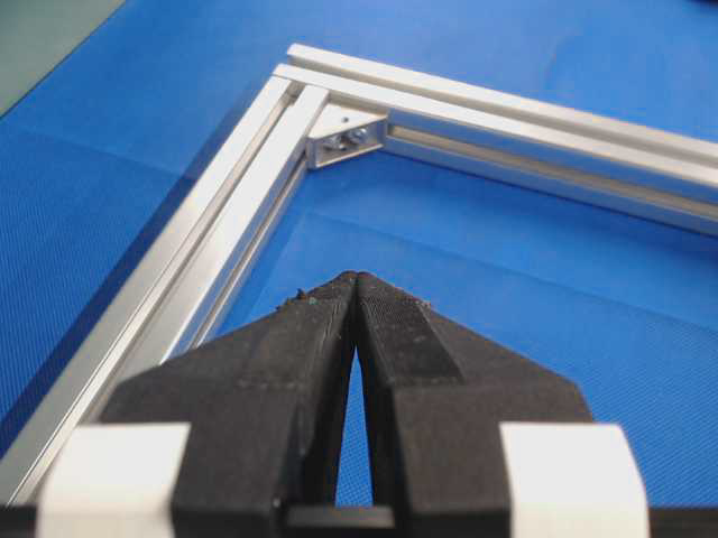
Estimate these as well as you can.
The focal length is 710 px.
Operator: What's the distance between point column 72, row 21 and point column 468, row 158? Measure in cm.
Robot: Around 24.8 centimetres
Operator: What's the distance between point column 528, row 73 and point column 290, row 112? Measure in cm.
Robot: Around 15.1 centimetres
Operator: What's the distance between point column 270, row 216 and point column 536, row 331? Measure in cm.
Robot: Around 12.0 centimetres
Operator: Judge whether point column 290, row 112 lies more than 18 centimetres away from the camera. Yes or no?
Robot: Yes
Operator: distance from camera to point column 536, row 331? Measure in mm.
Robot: Around 281 millimetres
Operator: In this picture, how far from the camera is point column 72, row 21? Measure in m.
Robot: Around 0.413 metres
